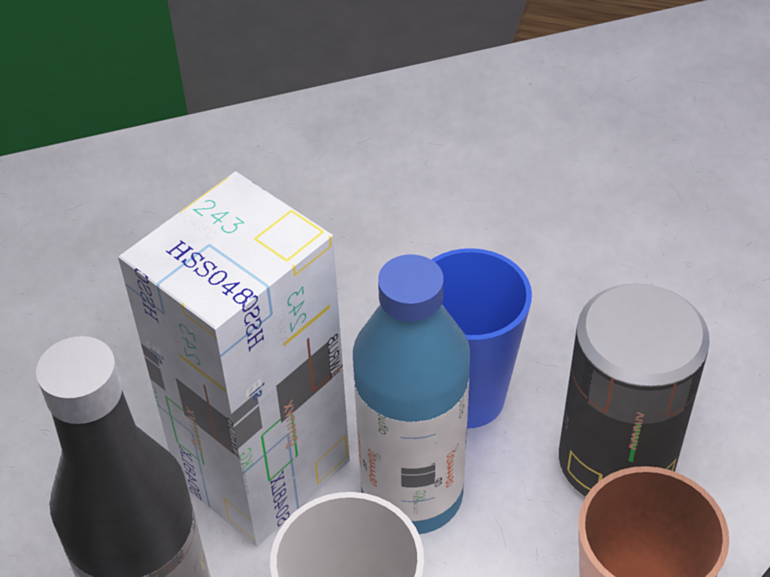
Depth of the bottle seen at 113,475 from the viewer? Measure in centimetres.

I'd estimate 52.7 centimeters.

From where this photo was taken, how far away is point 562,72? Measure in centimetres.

Roughly 96.1 centimeters from the viewpoint.

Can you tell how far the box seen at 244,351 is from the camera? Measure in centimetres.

That's 58.7 centimeters.

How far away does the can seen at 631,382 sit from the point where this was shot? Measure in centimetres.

About 62.5 centimeters from the camera.

